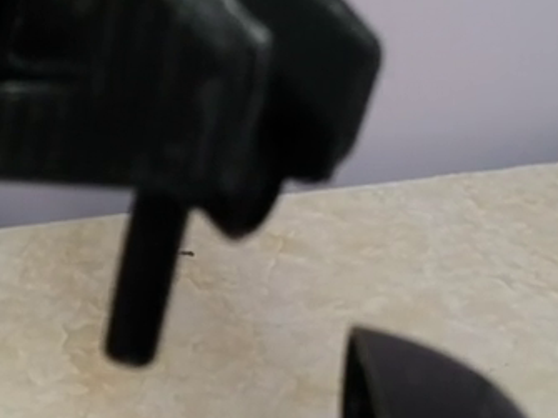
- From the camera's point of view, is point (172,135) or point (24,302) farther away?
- The farther one is point (24,302).
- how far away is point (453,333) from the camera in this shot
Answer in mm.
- 575 mm.
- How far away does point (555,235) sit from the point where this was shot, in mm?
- I'd estimate 710 mm.
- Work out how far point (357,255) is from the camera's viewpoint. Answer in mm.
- About 677 mm.
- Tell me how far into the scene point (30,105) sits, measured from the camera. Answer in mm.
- The camera is 78 mm from point (30,105).
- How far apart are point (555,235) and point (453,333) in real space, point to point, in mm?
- Estimated: 189 mm.
